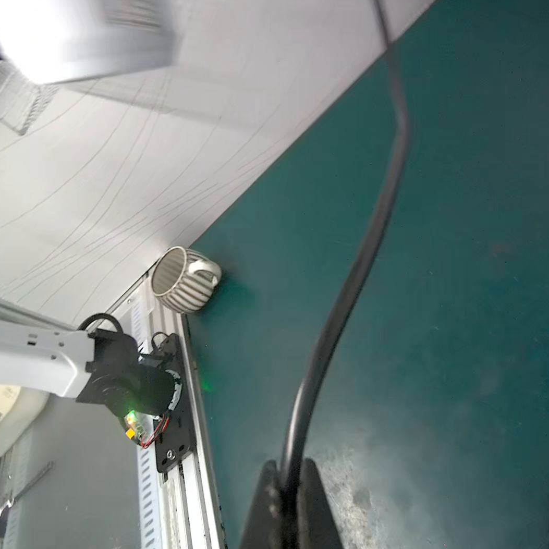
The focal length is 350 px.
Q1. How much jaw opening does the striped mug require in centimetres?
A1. 11.3

